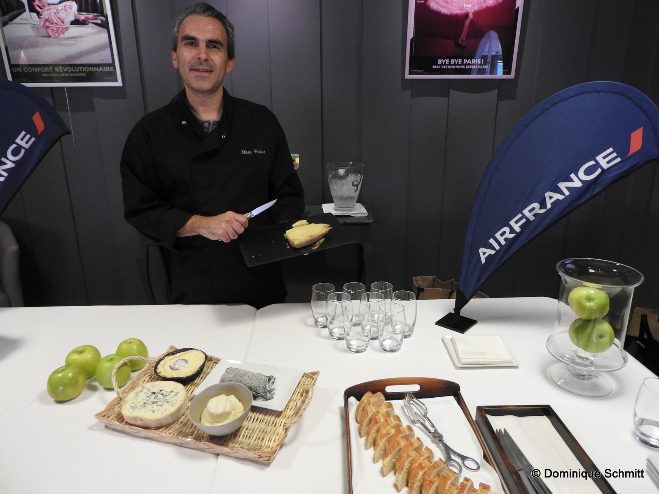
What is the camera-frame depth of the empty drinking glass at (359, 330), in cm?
117.5
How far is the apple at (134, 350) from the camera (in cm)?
113.2
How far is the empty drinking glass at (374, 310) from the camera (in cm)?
124.3
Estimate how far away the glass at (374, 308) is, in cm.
124.3
